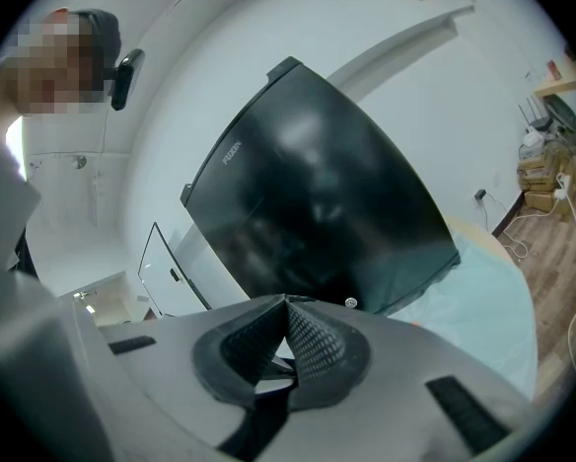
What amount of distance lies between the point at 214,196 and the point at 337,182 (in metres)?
0.23

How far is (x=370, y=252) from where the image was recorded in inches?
8.33

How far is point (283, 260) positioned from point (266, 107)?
0.27 meters

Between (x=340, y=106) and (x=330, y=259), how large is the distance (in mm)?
236

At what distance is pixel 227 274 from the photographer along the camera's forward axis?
48.77 inches

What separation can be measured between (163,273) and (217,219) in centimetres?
135.1

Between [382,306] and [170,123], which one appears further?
[170,123]

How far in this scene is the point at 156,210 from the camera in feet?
3.84

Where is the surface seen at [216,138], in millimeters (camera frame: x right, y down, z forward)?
(-457, -585, 791)

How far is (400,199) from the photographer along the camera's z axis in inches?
7.11

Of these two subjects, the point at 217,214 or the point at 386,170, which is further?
the point at 217,214

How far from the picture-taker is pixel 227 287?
1.28 metres

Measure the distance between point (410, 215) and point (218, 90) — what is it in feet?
4.08

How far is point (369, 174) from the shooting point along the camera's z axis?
7.31 inches

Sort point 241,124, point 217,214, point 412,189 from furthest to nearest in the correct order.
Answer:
point 217,214, point 241,124, point 412,189

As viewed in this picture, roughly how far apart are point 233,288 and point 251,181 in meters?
1.26

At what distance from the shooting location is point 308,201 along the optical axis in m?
0.22

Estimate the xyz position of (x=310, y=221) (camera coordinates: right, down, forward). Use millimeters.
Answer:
(35, -14, 229)

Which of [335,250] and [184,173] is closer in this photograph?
[335,250]

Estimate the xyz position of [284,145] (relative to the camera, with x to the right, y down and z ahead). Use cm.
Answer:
(-0.5, -13.2, 20.9)

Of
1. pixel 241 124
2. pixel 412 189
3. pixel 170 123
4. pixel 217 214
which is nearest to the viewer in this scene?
pixel 412 189

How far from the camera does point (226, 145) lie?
0.780ft

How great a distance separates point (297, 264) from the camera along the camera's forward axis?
256mm
